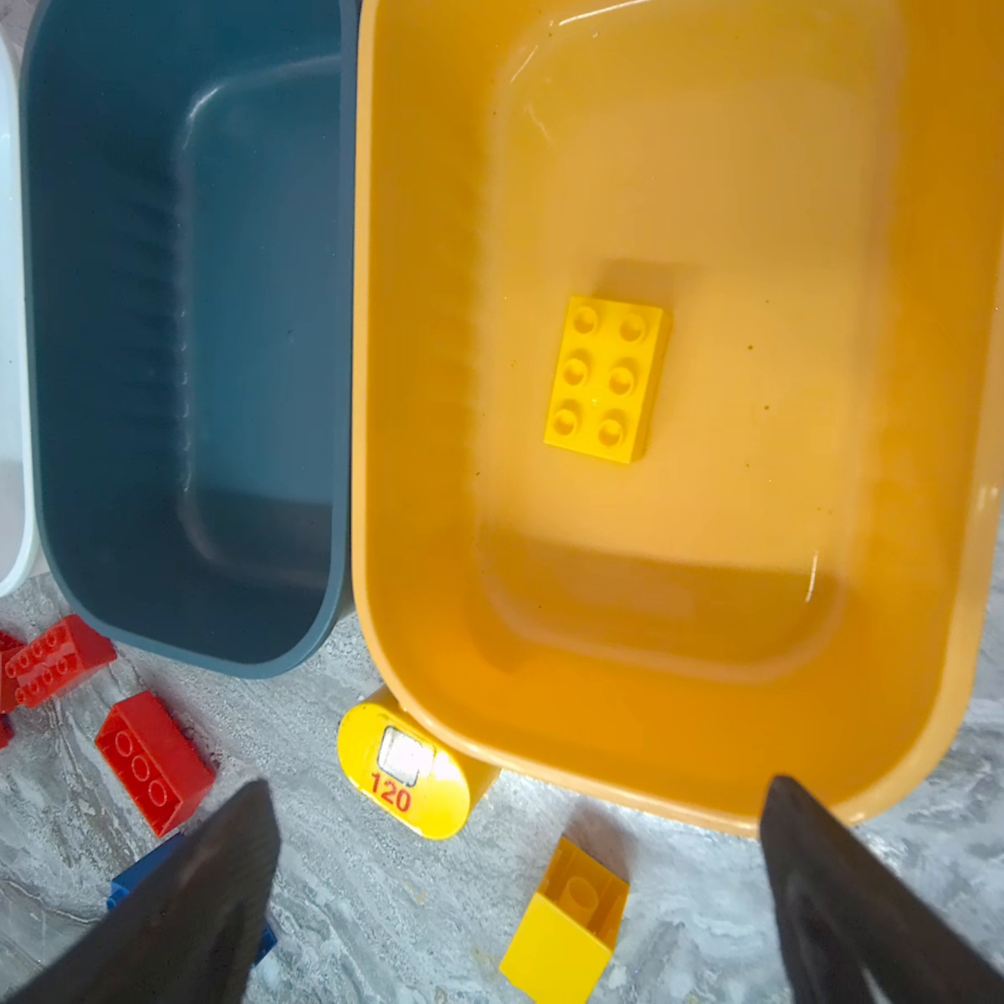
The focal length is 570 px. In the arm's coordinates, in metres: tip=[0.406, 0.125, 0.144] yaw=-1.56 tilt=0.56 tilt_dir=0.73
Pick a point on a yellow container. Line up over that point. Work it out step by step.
Yellow container: pixel (702, 618)
Going straight down, the gripper lands at: (636, 614)
Error right in the image: about 0.023 m
Error up in the image: about 0.001 m
Image right, in the arm's axes = (cos(yaw), sin(yaw)) = (cos(-1.56), sin(-1.56)) = (0.011, -1.000)
Image up, in the arm's axes = (-sin(yaw), cos(yaw)) = (1.000, 0.011)
Move = error right * image right + error up * image up = 0.023 * (0.011, -1.000) + 0.001 * (1.000, 0.011) = (0.001, -0.023) m
Target = tip + move = (0.406, 0.125) + (0.001, -0.023) = (0.407, 0.102) m
Distance to move = sqrt(0.001^2 + (-0.023)^2) = 0.023 m
Lined up to begin with (within 0.02 m)? 0.023 >= 0.02, so no
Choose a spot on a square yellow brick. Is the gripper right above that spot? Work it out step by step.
Square yellow brick: pixel (607, 374)
Going straight down, the gripper lands at: (636, 614)
Error right in the image: about -0.007 m
Error up in the image: about 0.081 m
Image right, in the arm's axes = (cos(yaw), sin(yaw)) = (cos(-1.56), sin(-1.56)) = (0.011, -1.000)
Image up, in the arm's axes = (-sin(yaw), cos(yaw)) = (1.000, 0.011)
Move = error right * image right + error up * image up = -0.007 * (0.011, -1.000) + 0.081 * (1.000, 0.011) = (0.081, 0.008) m
Target = tip + move = (0.406, 0.125) + (0.081, 0.008) = (0.487, 0.133) m
Distance to move = sqrt(0.081^2 + 0.008^2) = 0.081 m
Lined up (within 0.02 m)? 0.081 >= 0.02, so no
